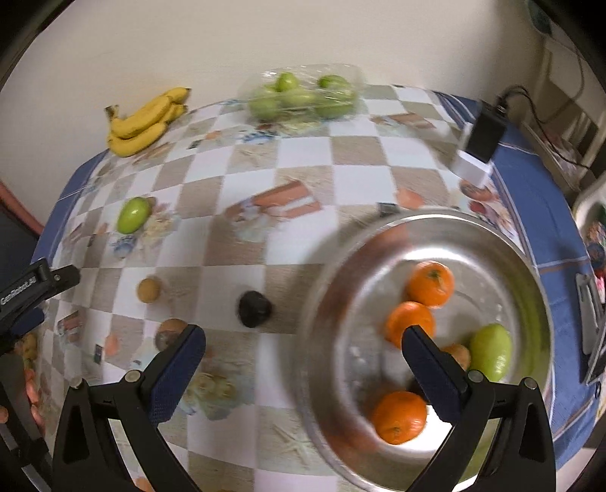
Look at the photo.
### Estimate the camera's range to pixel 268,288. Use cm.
19.9 centimeters

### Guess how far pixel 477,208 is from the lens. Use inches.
8.0 inches

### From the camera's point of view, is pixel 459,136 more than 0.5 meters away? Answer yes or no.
no

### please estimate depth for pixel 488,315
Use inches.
6.2 inches

